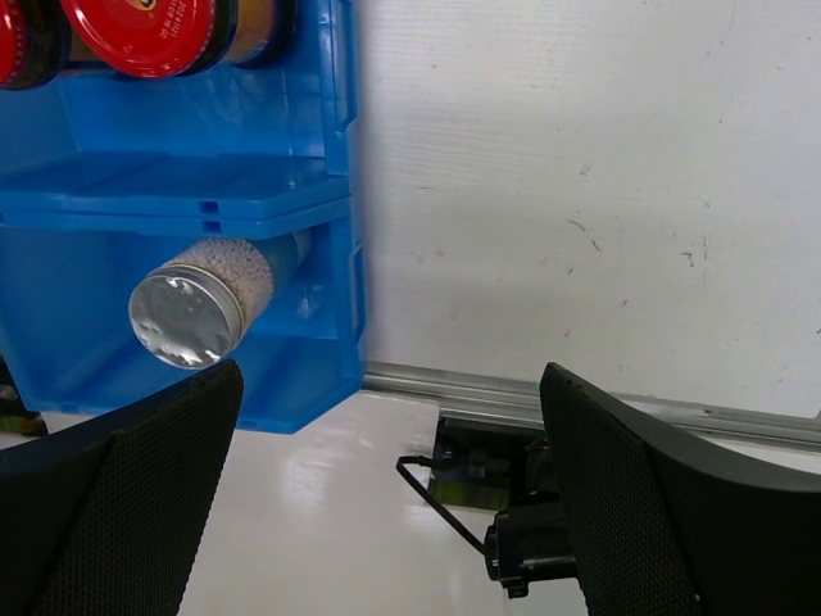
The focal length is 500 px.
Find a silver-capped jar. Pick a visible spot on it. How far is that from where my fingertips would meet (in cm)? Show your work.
Where the fingertips would meet: at (389, 371), depth: about 14.9 cm
Silver-capped jar: at (195, 307), depth: about 25.5 cm
Ahead = object depth - fingertip depth = 25.5 - 14.9 = 10.6 cm
Right of the fingertips: about -10.4 cm
Down from the fingertips: about -2.1 cm
Total distance = sqrt(ahead^2 + right^2 + down^2) = sqrt(10.6^2 + (-10.4)^2 + (-2.1)^2) = 15.0 cm
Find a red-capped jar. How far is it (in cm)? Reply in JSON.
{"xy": [149, 39], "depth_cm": 21.2}
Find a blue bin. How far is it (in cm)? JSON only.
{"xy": [123, 170], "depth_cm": 32.9}
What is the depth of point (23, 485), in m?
0.07
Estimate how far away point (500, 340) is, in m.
0.42
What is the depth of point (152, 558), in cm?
9.9
